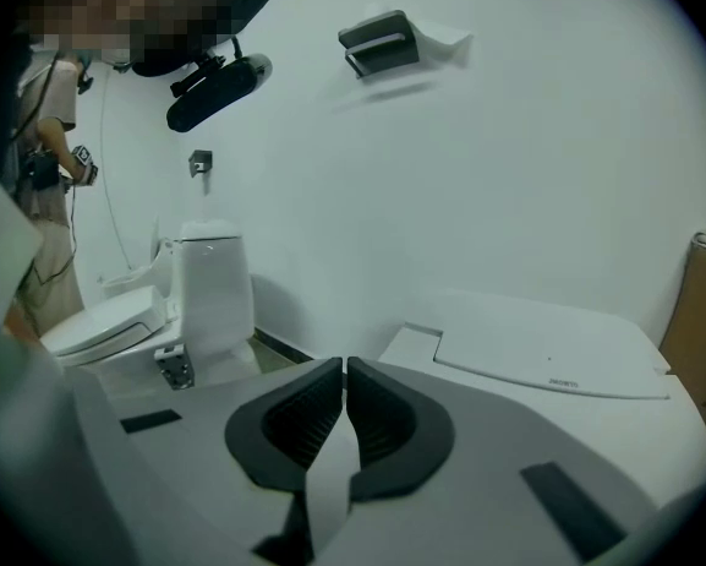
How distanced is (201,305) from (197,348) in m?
0.116

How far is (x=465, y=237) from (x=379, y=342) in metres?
0.353

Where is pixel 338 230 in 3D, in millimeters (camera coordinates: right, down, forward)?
(-39, -138, 477)

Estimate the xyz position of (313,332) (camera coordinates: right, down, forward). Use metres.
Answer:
(-0.143, 0.183, 0.663)

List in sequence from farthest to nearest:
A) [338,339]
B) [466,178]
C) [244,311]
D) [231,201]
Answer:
[231,201], [338,339], [244,311], [466,178]

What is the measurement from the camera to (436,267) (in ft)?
1.243

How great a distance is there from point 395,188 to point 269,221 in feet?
1.521

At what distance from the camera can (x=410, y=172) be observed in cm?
33.9

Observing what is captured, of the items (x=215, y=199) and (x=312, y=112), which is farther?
(x=215, y=199)

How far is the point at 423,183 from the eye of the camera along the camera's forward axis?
0.334 metres

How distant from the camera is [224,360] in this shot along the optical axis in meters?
0.466

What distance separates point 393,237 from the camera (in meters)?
0.406

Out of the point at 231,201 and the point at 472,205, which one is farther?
the point at 231,201

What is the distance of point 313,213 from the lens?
0.500m

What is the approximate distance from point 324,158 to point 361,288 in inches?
14.28

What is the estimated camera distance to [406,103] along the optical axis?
0.284 m

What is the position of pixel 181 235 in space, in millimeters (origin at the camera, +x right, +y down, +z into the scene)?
(-408, -106, 336)

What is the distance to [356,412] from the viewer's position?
3.72 inches

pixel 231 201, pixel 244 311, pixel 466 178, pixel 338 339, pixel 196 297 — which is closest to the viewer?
pixel 466 178

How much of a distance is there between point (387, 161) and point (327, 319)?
0.484 m

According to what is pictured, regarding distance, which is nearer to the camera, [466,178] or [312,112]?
[466,178]

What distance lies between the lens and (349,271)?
1.636ft

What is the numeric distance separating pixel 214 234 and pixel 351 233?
1.145ft
